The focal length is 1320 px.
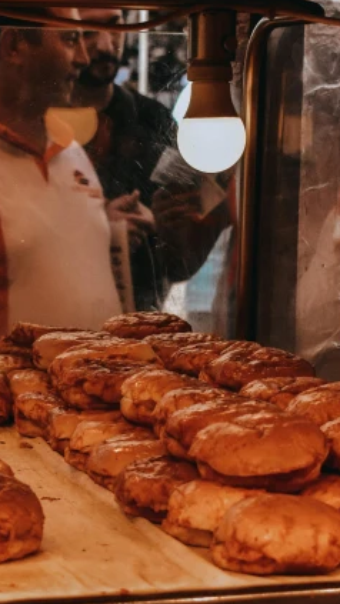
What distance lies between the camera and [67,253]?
5496 millimetres

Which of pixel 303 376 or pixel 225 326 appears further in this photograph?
pixel 225 326

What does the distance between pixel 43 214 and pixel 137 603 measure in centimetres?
351

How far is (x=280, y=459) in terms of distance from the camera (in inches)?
96.2

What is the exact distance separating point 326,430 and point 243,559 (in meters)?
0.47

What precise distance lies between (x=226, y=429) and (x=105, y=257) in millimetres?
3051

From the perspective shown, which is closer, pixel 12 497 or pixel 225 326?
pixel 12 497

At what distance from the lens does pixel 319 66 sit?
560 cm

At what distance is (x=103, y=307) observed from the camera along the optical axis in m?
5.54

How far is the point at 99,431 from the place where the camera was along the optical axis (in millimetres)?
3196

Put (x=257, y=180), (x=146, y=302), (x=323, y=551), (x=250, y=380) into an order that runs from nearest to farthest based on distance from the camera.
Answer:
(x=323, y=551)
(x=250, y=380)
(x=257, y=180)
(x=146, y=302)

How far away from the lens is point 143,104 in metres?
5.53

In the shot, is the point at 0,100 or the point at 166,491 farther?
the point at 0,100

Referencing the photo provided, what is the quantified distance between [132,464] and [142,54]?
311 centimetres

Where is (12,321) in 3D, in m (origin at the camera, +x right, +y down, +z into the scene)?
(-0.64, 0.08, 5.46)

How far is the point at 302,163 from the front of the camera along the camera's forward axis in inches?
223

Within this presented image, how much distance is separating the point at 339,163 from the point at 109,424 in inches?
103

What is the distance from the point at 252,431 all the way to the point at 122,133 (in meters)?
3.16

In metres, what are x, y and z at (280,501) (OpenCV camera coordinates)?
(0.19, 0.35, 2.32)

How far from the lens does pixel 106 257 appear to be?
555cm

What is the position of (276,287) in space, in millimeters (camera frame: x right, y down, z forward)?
(466, -63, 5789)

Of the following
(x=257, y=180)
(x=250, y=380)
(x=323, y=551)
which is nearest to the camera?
(x=323, y=551)

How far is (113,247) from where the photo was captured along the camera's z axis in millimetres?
5574
